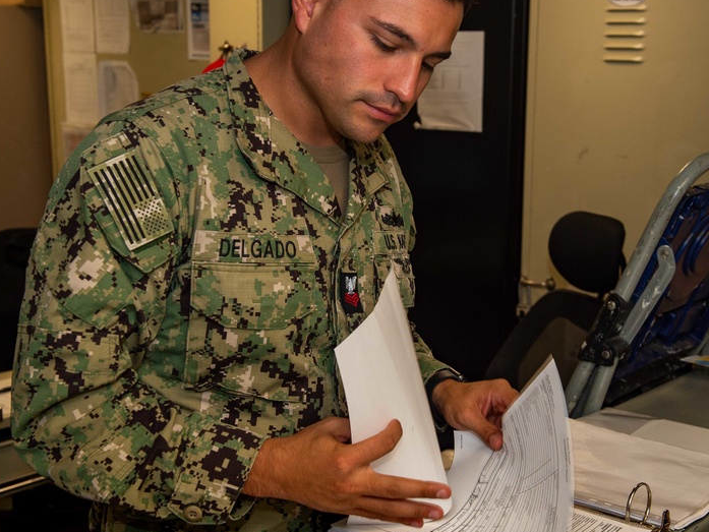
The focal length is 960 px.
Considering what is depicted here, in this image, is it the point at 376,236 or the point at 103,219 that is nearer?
the point at 103,219

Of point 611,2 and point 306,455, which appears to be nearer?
point 306,455

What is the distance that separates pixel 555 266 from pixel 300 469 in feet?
3.48

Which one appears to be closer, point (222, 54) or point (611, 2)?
point (611, 2)

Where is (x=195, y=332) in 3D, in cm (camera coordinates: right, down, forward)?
(-19, 8, 117)

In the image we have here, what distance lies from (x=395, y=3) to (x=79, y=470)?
639 mm

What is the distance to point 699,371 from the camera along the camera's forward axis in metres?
1.82

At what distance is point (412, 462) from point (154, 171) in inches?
17.5

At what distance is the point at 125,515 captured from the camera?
125 centimetres

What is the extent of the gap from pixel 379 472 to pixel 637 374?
81 centimetres

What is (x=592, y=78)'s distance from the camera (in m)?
2.58

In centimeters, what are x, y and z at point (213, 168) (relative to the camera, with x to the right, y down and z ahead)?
(-17, -12, 118)

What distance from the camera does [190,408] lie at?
1202mm

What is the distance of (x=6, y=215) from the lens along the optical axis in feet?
14.8

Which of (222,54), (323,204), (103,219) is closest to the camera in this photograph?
(103,219)

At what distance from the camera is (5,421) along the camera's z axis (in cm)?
228

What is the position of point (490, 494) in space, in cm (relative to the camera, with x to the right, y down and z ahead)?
(16, 27, 114)

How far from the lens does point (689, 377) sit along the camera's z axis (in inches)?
70.3

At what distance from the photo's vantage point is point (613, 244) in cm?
187

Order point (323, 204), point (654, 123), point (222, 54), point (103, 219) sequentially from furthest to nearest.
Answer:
point (222, 54), point (654, 123), point (323, 204), point (103, 219)

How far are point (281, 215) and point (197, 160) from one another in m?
0.13

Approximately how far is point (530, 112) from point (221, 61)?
1109 mm

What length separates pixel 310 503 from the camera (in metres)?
1.07
